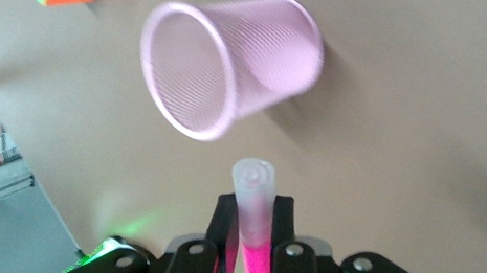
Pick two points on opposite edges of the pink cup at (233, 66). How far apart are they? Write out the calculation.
True size ≈ 13.4 cm
Edges: (144, 75), (322, 59)
Size in pixels = sqrt((322 - 144)^2 + (75 - 59)^2) = 179 px
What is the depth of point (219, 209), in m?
0.148
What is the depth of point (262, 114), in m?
0.369
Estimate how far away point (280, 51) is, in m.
0.283
